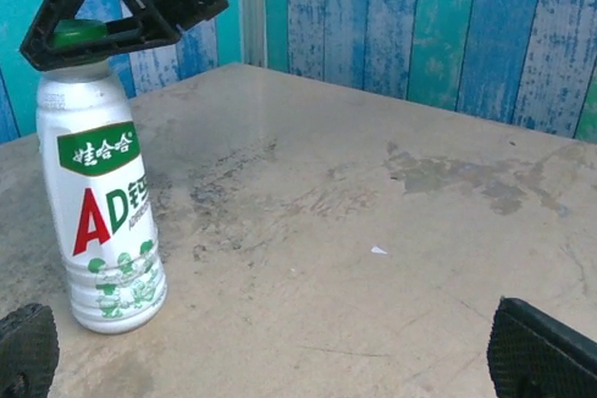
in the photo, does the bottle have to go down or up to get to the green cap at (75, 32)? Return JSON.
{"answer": "up"}

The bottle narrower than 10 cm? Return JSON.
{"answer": true}

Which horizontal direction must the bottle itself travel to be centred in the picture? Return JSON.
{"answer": "right"}

